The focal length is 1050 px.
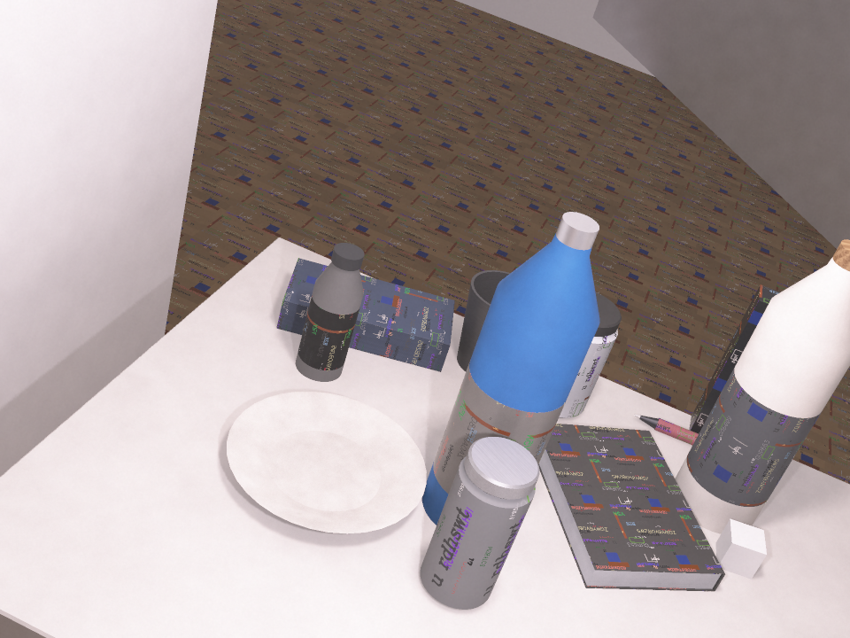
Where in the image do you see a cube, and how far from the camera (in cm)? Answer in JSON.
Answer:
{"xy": [741, 548], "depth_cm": 98.6}

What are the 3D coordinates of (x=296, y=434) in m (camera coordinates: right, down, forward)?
(-0.121, 0.109, 0.993)

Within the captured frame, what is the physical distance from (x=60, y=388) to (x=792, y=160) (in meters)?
3.835

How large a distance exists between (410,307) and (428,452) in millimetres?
194

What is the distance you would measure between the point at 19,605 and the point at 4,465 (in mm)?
426

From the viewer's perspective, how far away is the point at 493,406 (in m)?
0.865

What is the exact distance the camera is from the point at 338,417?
101.9 cm

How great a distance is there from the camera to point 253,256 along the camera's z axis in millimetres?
3007

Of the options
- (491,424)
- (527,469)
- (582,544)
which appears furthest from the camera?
(582,544)

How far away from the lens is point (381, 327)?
3.665ft

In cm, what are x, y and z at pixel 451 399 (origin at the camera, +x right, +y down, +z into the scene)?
(2.7, 8.4, 110.9)

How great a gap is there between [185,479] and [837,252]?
599 mm

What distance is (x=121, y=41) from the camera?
1.027 metres

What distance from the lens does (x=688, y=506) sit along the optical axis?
102.7 cm

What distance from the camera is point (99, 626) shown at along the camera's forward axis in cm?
77.2

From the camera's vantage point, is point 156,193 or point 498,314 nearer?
point 498,314

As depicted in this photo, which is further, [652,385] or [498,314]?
[652,385]

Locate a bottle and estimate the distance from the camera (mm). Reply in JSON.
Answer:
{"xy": [524, 355], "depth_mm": 832}

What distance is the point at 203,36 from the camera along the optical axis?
46.60 inches
